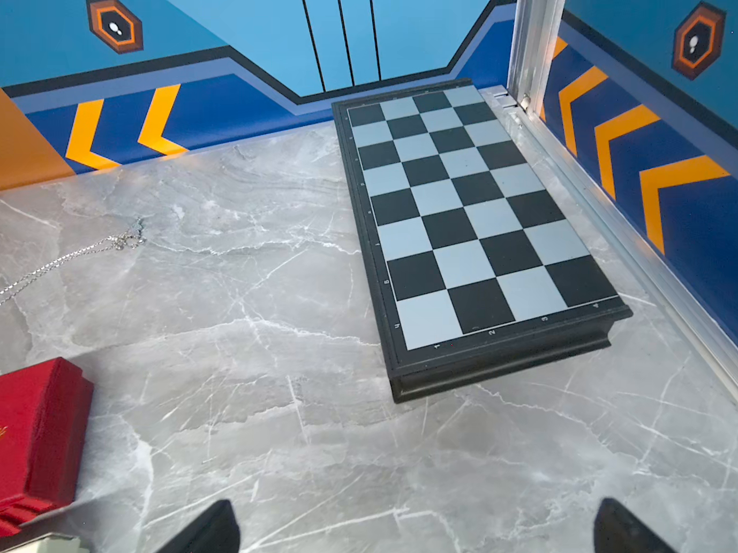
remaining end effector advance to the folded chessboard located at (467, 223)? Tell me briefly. Something like 21.5 cm.
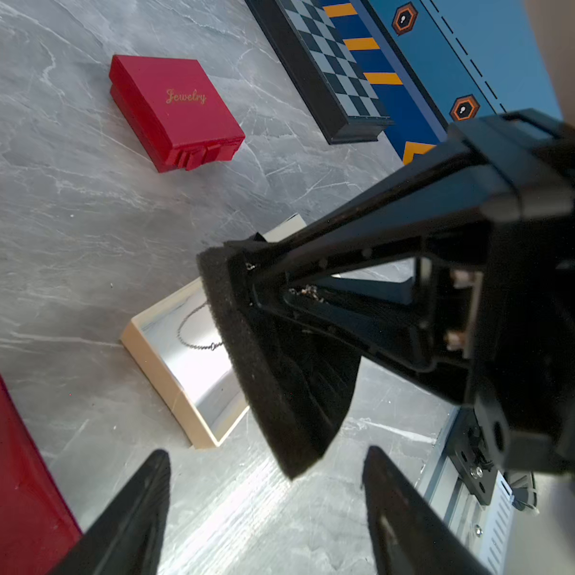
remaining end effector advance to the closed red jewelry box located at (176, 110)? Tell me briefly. Something like 23.1 cm.
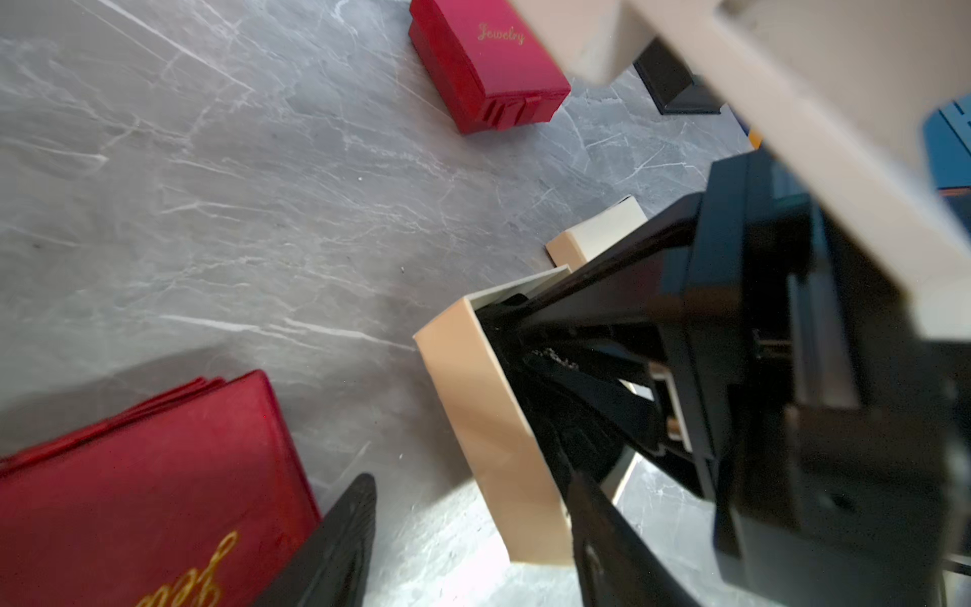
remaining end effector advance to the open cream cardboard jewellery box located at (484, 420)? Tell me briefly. Something like 2.7 cm.
